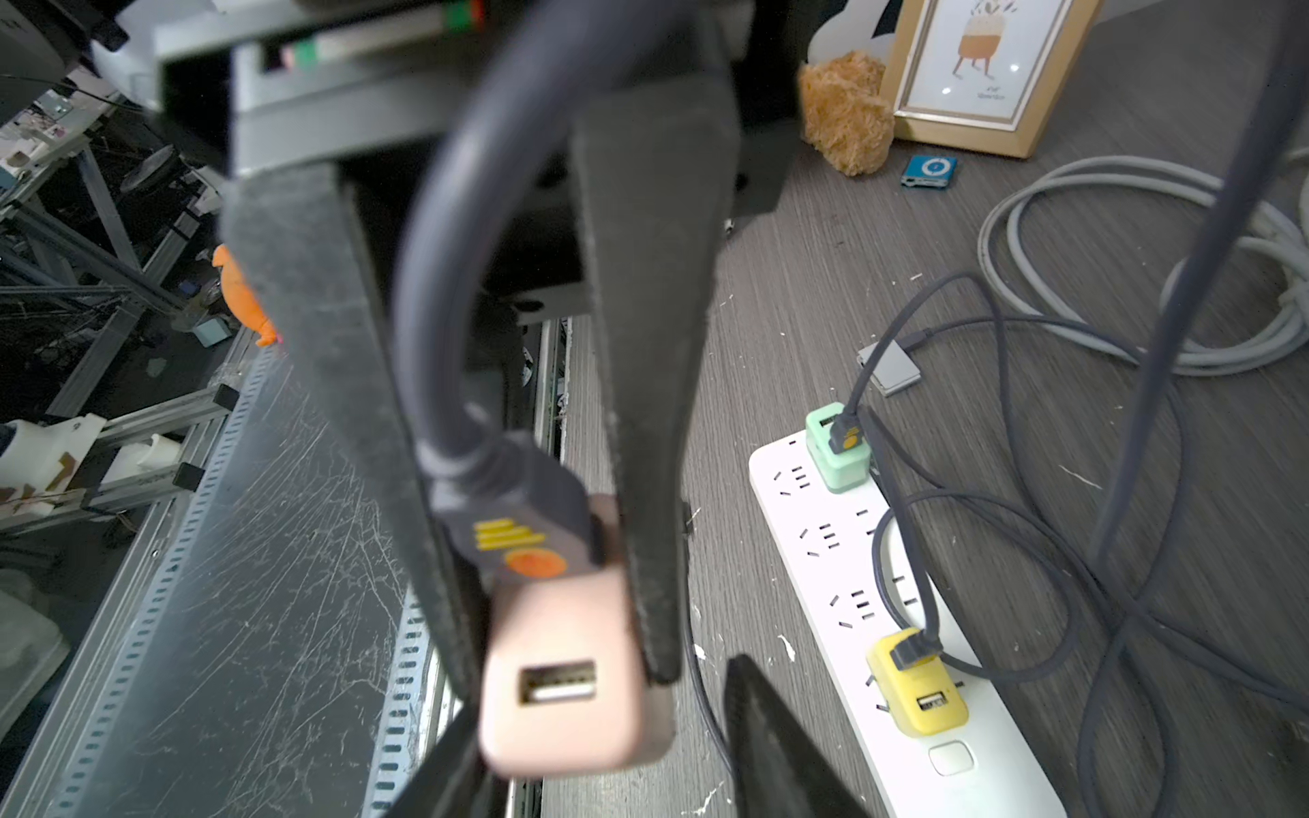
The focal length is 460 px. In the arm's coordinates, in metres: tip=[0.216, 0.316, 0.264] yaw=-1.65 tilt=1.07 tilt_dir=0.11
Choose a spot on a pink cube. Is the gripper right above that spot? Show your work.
Pink cube: pixel (573, 701)
Spot straight below the gripper: (633, 674)
Gap right in the picture ~ -0.001 m
Gap up in the picture ~ -0.006 m
Picture right, in the arm's axes = (cos(yaw), sin(yaw)) = (cos(-1.65), sin(-1.65)) = (-0.079, -0.997)
Picture up, in the arm's axes = (-sin(yaw), cos(yaw)) = (0.997, -0.079)
Move = gap right * picture right + gap up * picture up = -0.001 * (-0.079, -0.997) + (-0.006) * (0.997, -0.079) = (-0.006, 0.001) m
Target = tip + move = (0.216, 0.316) + (-0.006, 0.001) = (0.210, 0.317) m
Distance to move = sqrt((-0.006)**2 + 0.001**2) = 0.006 m
Lined up (within 0.02 m)? 0.006 < 0.02, so yes
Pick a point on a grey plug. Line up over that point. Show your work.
Grey plug: pixel (520, 527)
Spot straight below the gripper: (633, 674)
Gap right in the picture ~ -0.002 m
Gap up in the picture ~ 0.013 m
Picture right, in the arm's axes = (cos(yaw), sin(yaw)) = (cos(-1.65), sin(-1.65)) = (-0.079, -0.997)
Picture up, in the arm's axes = (-sin(yaw), cos(yaw)) = (0.997, -0.079)
Move = gap right * picture right + gap up * picture up = -0.002 * (-0.079, -0.997) + 0.013 * (0.997, -0.079) = (0.013, 0.001) m
Target = tip + move = (0.216, 0.316) + (0.013, 0.001) = (0.229, 0.317) m
Distance to move = sqrt(0.013**2 + 0.001**2) = 0.013 m
Lined up before moving (within 0.02 m)? 0.013 < 0.02, so yes
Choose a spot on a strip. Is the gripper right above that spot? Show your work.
Strip: pixel (793, 523)
Spot straight below the gripper: (633, 674)
Gap right in the picture ~ 0.043 m
Gap up in the picture ~ 0.103 m
Picture right, in the arm's axes = (cos(yaw), sin(yaw)) = (cos(-1.65), sin(-1.65)) = (-0.079, -0.997)
Picture up, in the arm's axes = (-sin(yaw), cos(yaw)) = (0.997, -0.079)
Move = gap right * picture right + gap up * picture up = 0.043 * (-0.079, -0.997) + 0.103 * (0.997, -0.079) = (0.099, -0.051) m
Target = tip + move = (0.216, 0.316) + (0.099, -0.051) = (0.315, 0.265) m
Distance to move = sqrt(0.099**2 + (-0.051)**2) = 0.111 m
Lined up (within 0.02 m)? 0.111 >= 0.02, so no
